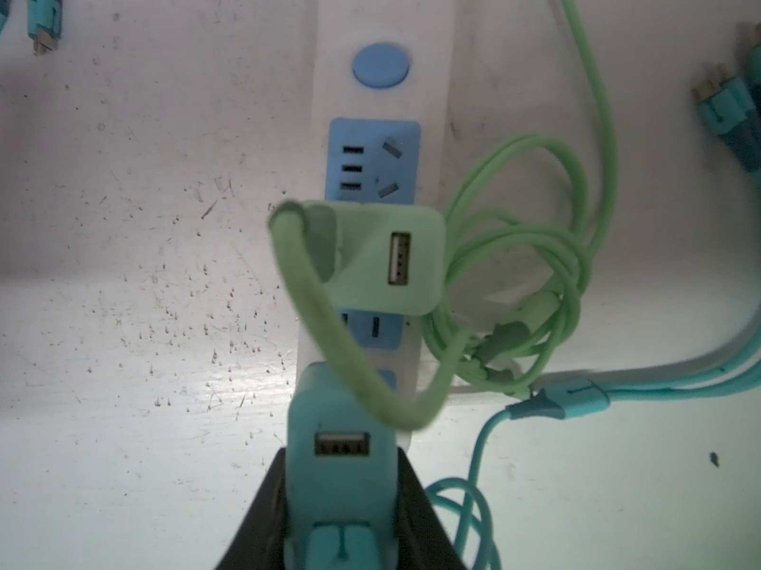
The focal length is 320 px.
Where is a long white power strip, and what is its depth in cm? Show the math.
Position in the image: (413, 24)
Endpoints: (312, 93), (446, 106)
Size in the image = √((446 − 312)² + (106 − 93)²) = 135 px
Physical size ≈ 5.0 cm
Distance = focal length × physical size ÷ size in the image = 320 × 5.0 ÷ 135 = 11.9 cm
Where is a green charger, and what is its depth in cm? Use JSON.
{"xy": [375, 246], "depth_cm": 7.8}
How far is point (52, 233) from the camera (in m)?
0.170
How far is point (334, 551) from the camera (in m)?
0.067
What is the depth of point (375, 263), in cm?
7.9
